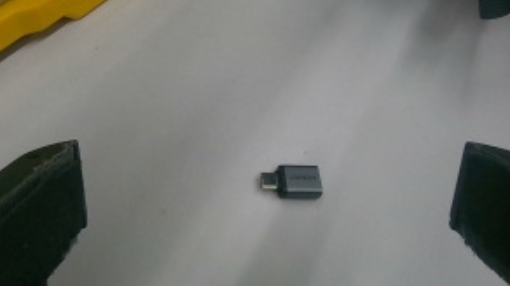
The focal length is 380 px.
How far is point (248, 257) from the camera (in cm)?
15.4
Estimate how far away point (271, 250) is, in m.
0.157
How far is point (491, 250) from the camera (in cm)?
7.9
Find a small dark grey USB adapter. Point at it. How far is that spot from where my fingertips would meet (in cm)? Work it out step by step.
Where the fingertips would meet: at (266, 154), depth ≈ 11.4 cm
Small dark grey USB adapter: at (294, 180), depth ≈ 16.9 cm
Forward = object depth - fingertip depth = 16.9 - 11.4 = 5.5 cm
Right of the fingertips ≈ 1.7 cm
Down from the fingertips ≈ 1.5 cm
Distance = sqrt(forward^2 + right^2 + down^2) = sqrt(5.5^2 + 1.7^2 + 1.5^2) = 5.9 cm
